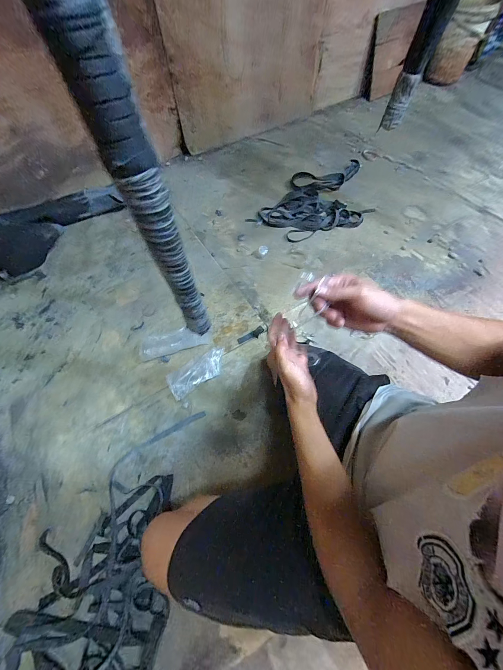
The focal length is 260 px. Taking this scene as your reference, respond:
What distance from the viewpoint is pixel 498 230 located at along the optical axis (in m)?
1.208

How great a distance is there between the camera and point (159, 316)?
965 mm

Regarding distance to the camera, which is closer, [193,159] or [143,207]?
[143,207]

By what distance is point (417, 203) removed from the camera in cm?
130.3

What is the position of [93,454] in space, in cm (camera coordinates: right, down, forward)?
(-45.4, 34.4, 74.5)

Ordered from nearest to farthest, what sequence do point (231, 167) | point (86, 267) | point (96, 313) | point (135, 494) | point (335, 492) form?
point (335, 492)
point (135, 494)
point (96, 313)
point (86, 267)
point (231, 167)

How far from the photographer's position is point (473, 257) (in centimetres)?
110.2

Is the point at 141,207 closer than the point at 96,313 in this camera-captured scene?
Yes

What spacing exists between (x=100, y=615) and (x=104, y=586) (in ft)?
0.149

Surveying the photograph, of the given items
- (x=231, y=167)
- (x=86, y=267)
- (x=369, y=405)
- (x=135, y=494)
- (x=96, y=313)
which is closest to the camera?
(x=369, y=405)

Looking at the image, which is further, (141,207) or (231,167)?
(231,167)

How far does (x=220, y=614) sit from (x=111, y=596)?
379 millimetres

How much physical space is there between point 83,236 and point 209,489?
1204mm

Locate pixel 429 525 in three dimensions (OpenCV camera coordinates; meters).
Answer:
(0.164, 0.175, 0.239)

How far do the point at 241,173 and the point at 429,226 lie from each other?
3.222 ft

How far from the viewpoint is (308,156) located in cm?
149.7

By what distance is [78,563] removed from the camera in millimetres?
619

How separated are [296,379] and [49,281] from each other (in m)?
1.172

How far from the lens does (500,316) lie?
0.952 m

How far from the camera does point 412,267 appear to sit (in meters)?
1.069

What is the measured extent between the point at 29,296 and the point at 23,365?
31.5 centimetres

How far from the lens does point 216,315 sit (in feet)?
3.154

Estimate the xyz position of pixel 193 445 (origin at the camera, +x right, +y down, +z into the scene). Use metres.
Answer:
(-0.167, 0.320, 0.751)
